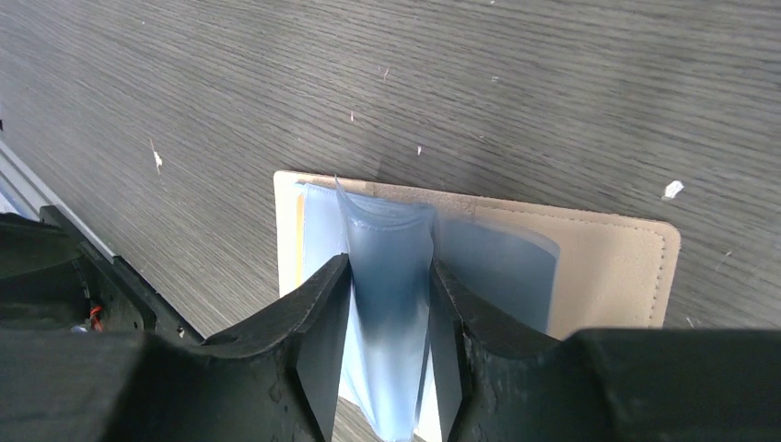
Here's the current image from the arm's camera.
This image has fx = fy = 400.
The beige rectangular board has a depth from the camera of 11.8 cm.
